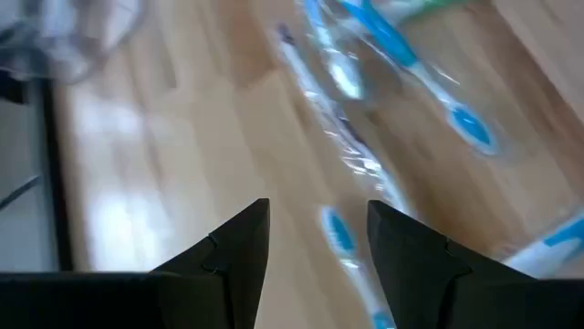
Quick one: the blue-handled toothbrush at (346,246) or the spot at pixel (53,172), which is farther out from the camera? The spot at pixel (53,172) is more distant.
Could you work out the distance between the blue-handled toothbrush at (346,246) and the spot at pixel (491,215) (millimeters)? Somewhere around 80 millimeters.
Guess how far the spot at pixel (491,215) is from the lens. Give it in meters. Roughly 0.154 meters.
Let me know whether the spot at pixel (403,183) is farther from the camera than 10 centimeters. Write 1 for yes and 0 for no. 1
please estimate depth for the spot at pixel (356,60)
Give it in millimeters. Roughly 194 millimeters from the viewpoint.
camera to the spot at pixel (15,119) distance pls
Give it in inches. Maybe 15.1 inches.
